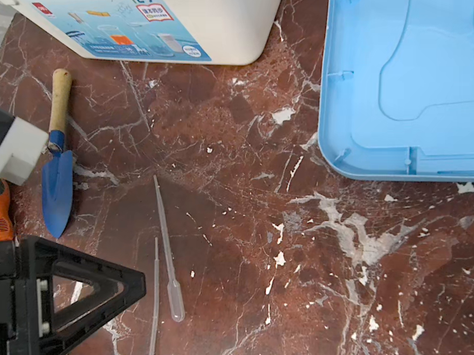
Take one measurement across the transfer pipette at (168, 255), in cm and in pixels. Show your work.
True size: about 13.2 cm
Edge pixels: (158, 183), (179, 321)
Size in pixels = sqrt((179 - 158)^2 + (321 - 183)^2) = 140 px
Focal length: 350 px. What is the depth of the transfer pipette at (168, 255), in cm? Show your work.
Distance = focal length * true size / size in pixels = 350 * 13.2 / 140 = 33.0 cm
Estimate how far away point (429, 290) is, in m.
0.237
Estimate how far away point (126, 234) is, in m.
0.362
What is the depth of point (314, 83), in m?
0.317
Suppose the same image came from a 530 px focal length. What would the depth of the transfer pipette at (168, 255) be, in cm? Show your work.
Distance = focal length * true size / size in pixels = 530 * 13.2 / 140 = 50.0 cm
